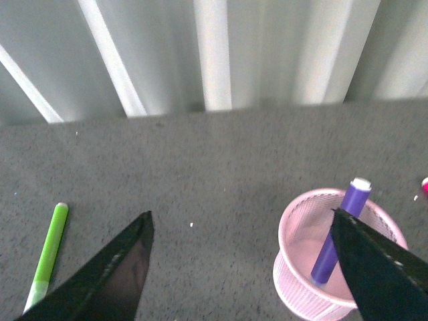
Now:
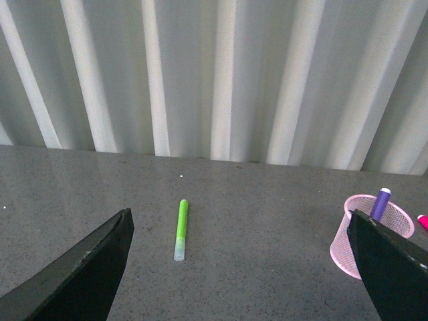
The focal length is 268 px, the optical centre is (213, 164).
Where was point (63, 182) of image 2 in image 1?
out of view
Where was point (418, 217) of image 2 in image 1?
[423, 182]
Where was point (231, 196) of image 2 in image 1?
[138, 182]
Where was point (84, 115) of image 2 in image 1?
out of view
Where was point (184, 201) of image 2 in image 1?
[59, 207]
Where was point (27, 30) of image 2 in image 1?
out of view
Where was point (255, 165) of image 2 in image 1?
[184, 117]
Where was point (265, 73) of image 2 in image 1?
out of view
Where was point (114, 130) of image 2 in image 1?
out of view
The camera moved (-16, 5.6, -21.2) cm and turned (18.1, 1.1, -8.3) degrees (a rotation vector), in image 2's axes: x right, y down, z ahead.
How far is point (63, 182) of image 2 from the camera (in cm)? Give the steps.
Match in image 1: out of view, so can't triangulate
Estimated depth ~ 57.7 cm
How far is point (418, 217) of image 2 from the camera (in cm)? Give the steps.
Match in image 1: (423, 182)
Lens distortion: small
With the camera's turn undone = (423, 182) rotated by (-18.1, -1.1, 8.3) degrees = (423, 304)
Parallax in y = 304 - 217 = 87 px
Pixels from centre = 304 - 164 = 140 px
Depth = (focal length * move down - pixels from centre * move ahead) / parallax = (268 * 5.6 - 140 * (-21.2)) / 87 = (1500.8 - (-2968)) / 87 = 4468.8 / 87 = 51.4 cm
